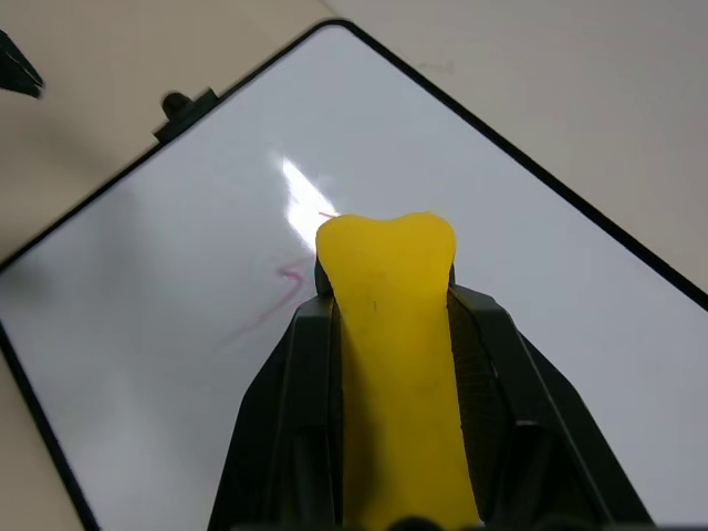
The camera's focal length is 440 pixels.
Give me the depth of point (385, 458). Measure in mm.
About 84 mm from the camera.
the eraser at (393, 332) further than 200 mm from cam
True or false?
false
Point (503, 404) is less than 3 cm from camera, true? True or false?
false
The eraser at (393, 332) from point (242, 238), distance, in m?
About 0.097 m, straight-line.
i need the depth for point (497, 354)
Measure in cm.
It's 7.0 cm away.
